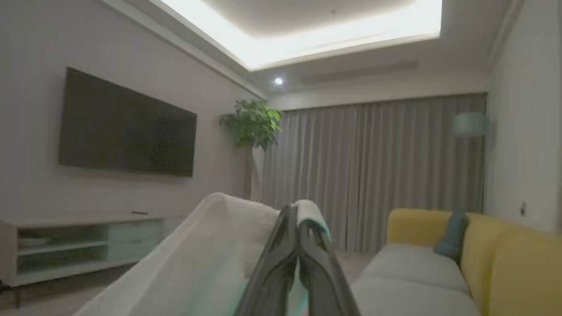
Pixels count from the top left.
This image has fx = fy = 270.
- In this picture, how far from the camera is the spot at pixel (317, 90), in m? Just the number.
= 4.103
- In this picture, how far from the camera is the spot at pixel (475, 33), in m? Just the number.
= 2.568
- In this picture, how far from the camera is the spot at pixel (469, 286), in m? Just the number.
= 1.363
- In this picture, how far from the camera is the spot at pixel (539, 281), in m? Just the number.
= 0.613
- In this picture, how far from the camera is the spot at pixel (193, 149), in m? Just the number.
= 3.059
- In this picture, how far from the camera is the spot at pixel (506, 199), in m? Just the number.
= 1.987
